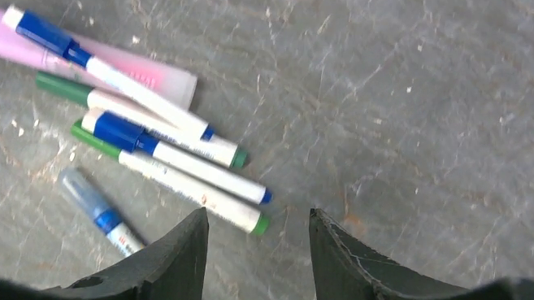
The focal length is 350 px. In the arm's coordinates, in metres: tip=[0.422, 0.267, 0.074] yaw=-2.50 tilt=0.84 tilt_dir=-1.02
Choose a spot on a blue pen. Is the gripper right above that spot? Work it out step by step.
Blue pen: pixel (30, 26)
Spot straight below the gripper: (250, 200)
Gap right in the picture ≈ -0.107 m
Gap up in the picture ≈ 0.087 m
Picture right, in the arm's axes = (cos(yaw), sin(yaw)) = (cos(-2.50), sin(-2.50)) = (-0.801, -0.598)
Picture up, in the arm's axes = (-sin(yaw), cos(yaw)) = (0.598, -0.801)
Move = gap right · picture right + gap up · picture up = -0.107 · (-0.801, -0.598) + 0.087 · (0.598, -0.801) = (0.138, -0.006) m
New position = tip + move = (0.422, 0.267) + (0.138, -0.006) = (0.560, 0.261) m
Distance to move = √(0.138² + (-0.006)²) = 0.138 m
Lined up (within 0.02 m)? 0.138 ≥ 0.02, so no
